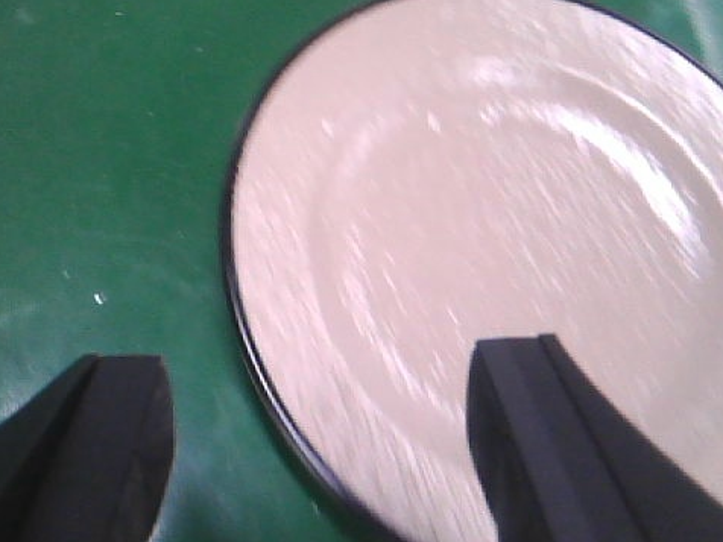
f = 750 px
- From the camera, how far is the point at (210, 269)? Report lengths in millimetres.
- 290 millimetres
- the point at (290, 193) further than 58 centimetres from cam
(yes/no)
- No
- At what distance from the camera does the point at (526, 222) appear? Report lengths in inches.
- 12 inches
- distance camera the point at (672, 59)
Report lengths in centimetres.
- 31 centimetres
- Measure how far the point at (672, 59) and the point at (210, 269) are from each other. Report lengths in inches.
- 8 inches
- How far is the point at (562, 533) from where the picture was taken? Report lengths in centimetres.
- 8 centimetres
